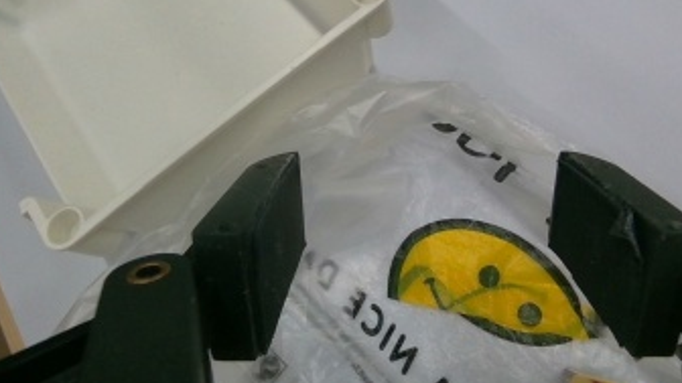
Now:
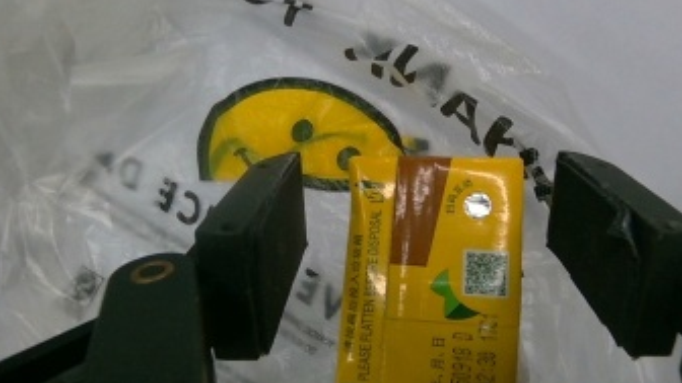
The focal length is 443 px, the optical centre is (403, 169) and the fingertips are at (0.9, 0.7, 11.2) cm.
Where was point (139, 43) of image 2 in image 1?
[359, 161]
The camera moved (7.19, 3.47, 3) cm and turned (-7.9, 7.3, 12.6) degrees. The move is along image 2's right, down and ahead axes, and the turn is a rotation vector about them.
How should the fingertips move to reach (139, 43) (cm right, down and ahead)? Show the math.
Same point in image 1: (359, 161)
Lens distortion: small
Corrected for the turn = (359, 161) rotated by (7.9, -7.3, -12.6) degrees = (293, 115)
Disparity in x = 293 − 139 = 154 px
Pixels from centre = 293 − 403 = -110 px
Depth = (focal length × move right − pixels from centre × move ahead) ÷ disparity = (443 × 7.19 − (-110) × 3) ÷ 154 = (3185.17 − (-330)) ÷ 154 = 3515.17 ÷ 154 = 22.8 cm
Right of the camera ≈ -13.7 cm
Down from the camera ≈ -6.6 cm
Offset = (right, down, depth) − fingertips = (-13.7, -6.6, 22.8) − (0.9, 0.7, 11.2) = (-14.6, -7.3, 11.6) cm
If I closed now, would that point be between the fingertips? no
